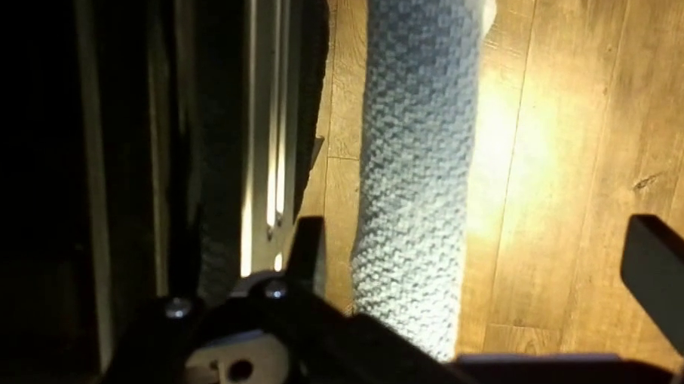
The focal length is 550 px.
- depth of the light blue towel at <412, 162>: 7 inches
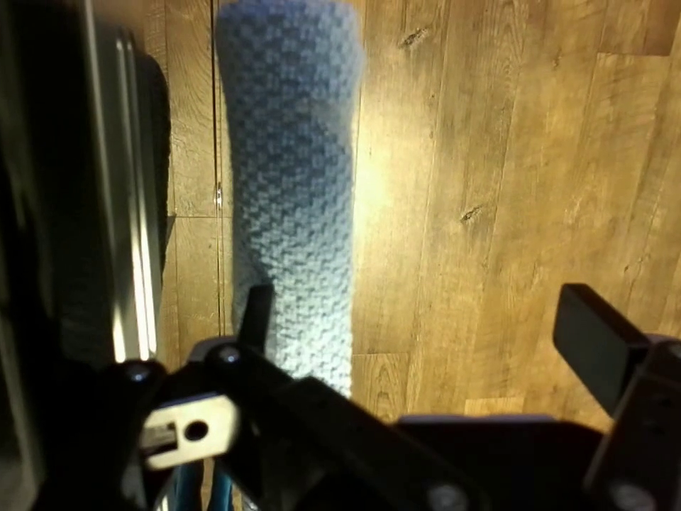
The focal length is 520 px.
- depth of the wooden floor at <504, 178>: 41 inches
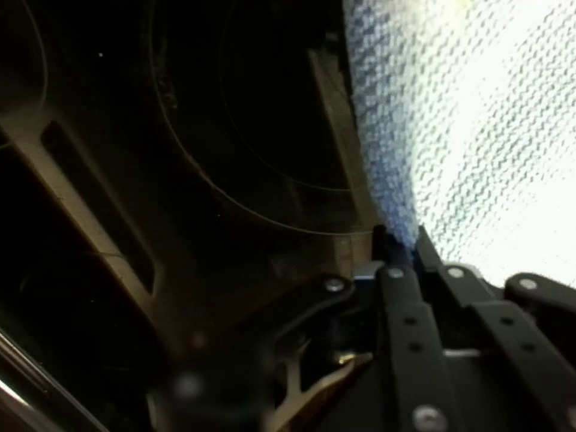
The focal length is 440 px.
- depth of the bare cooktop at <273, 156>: 32 inches
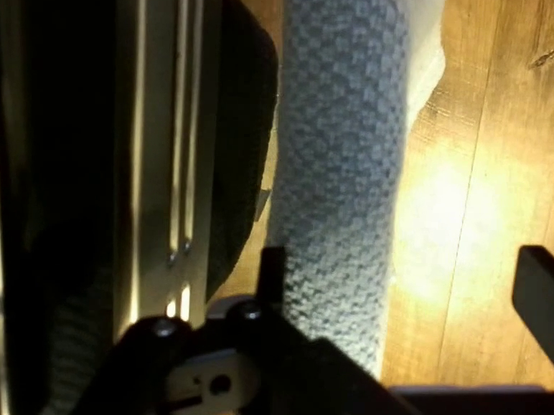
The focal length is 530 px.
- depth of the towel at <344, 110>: 5 inches
